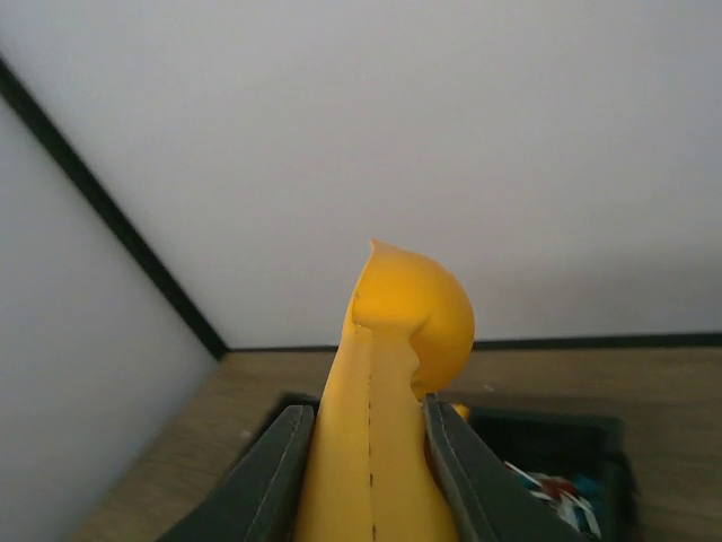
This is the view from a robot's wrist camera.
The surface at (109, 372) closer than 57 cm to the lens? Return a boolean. false
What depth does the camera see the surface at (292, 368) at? 73.4 cm
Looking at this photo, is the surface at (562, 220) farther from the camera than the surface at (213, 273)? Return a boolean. false
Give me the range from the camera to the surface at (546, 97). 38.7 cm
